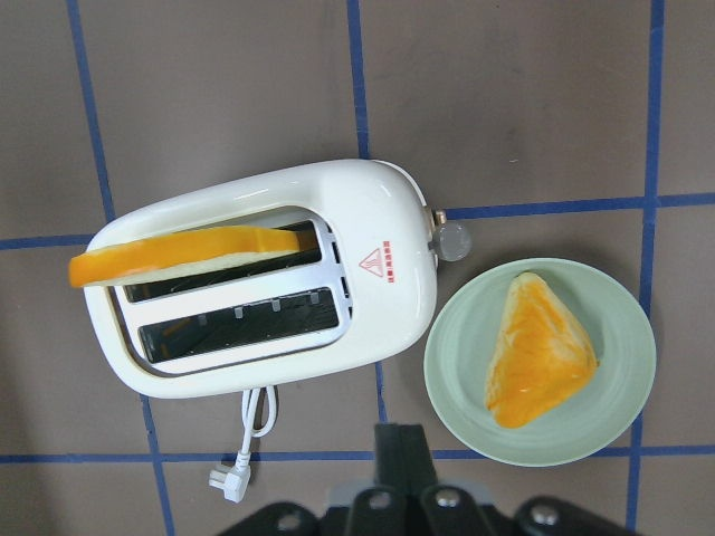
Of the spot at x=669, y=347 and the spot at x=212, y=237, the camera is farther from the spot at x=669, y=347.
Measured from the camera, the spot at x=454, y=36 is 42.0 cm away.
Along the camera's viewing axis, the spot at x=426, y=212 is 32.1 cm out.
From where the picture was taken, the spot at x=532, y=506 is about 10.8 cm away.
